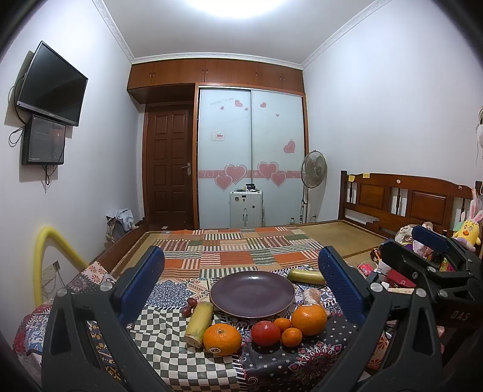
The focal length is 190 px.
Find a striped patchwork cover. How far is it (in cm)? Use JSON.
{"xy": [241, 250], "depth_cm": 112.2}
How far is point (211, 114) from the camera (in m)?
2.222
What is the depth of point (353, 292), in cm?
7.1
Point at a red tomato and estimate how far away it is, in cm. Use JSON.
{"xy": [266, 333], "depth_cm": 23.6}
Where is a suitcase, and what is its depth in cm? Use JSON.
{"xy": [246, 208], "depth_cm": 202.3}
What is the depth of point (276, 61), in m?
2.196
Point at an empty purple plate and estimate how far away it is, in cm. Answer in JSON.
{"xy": [252, 294], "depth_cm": 39.5}
